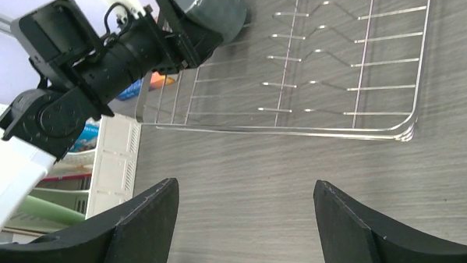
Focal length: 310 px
How much do the fingers need to go left or right to get in line with the dark grey mug (millimetres)? A rough figure will do. left: 60 mm
For the silver dish rack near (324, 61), what's the left/right correction for the gripper (millimetres)? A rough figure will do. right: 103 mm
Teleop check — nudging the hand 160 mm forward, would it still be short of the silver dish rack? yes
Robot, how far forward along the approach axis is the dark grey mug from your fingertips (millimetres)? A rough figure will do. 364 mm
